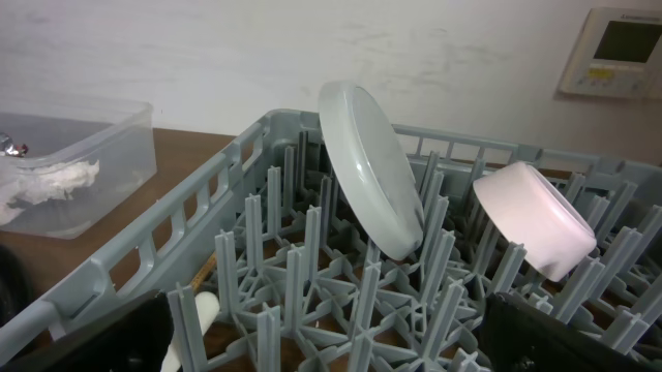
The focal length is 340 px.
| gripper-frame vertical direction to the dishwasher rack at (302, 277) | Down. |
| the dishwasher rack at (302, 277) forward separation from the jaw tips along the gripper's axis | 4.5 inches. |
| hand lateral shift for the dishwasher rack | 0.7 inches to the left. |
